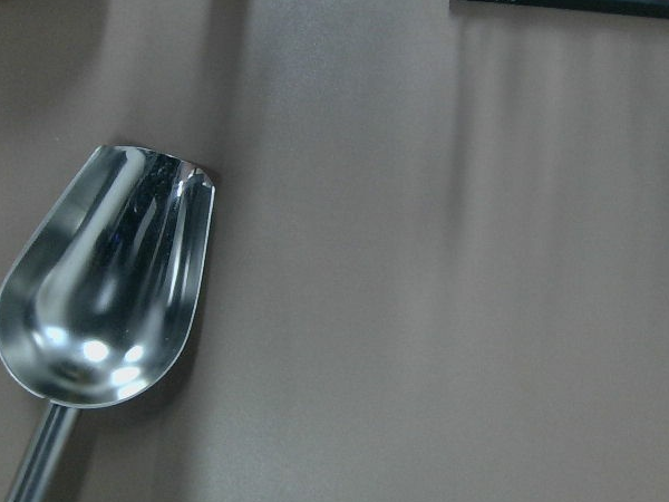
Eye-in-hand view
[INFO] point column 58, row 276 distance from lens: 28 cm
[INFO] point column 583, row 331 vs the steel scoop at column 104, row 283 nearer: the steel scoop at column 104, row 283
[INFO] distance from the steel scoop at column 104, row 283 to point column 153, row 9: 17 cm
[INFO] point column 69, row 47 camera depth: 31 cm
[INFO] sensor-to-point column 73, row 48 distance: 31 cm
